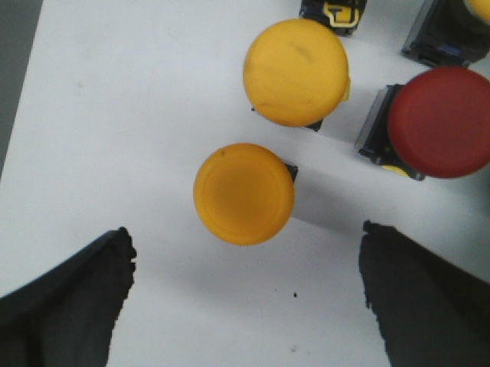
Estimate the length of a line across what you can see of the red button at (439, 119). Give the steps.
Real size ≈ 3.8 cm
Opposite edges: (439, 67), (439, 177)
Size in pixels = 177 - 67 = 110 px
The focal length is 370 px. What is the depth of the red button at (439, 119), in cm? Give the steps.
Distance from the camera = focal length · real size / size in pixels = 370 · 3.8 / 110 = 12.8 cm
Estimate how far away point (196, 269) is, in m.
0.220
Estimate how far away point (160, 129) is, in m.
0.219
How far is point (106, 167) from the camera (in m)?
0.225
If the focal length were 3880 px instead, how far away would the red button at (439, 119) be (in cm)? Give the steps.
Distance from the camera = focal length · real size / size in pixels = 3880 · 3.8 / 110 = 134.0 cm
